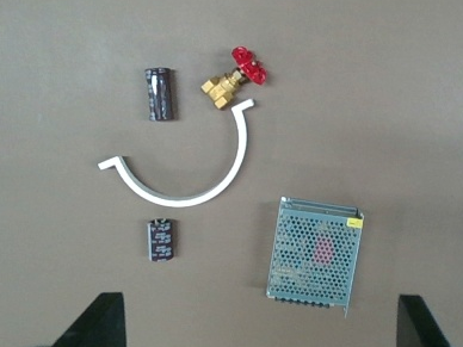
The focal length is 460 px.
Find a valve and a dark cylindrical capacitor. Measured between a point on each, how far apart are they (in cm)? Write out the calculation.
Valve: at (221, 88), depth ~ 54.3 cm
Dark cylindrical capacitor: at (158, 76), depth ~ 53.7 cm
Gap in the image plane ~ 7.4 cm
Depth gap = 54.3 - 53.7 = 0.6 cm
Straight-line distance = sqrt(gap in the image plane**2 + depth gap**2) = sqrt(7.4**2 + 0.6**2) = 7.4 cm
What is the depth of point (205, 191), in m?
0.58
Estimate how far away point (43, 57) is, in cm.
55.4
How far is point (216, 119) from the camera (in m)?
0.57
